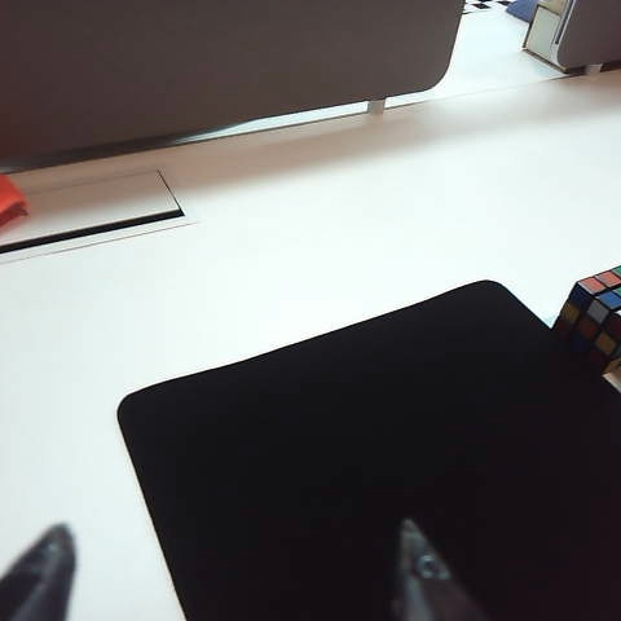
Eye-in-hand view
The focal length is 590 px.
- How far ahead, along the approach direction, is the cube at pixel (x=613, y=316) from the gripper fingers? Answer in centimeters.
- 33.3 cm.
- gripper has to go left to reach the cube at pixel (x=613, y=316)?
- No.
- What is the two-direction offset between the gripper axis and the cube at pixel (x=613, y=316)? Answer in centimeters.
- Right: 25.4 cm; down: 14.3 cm.
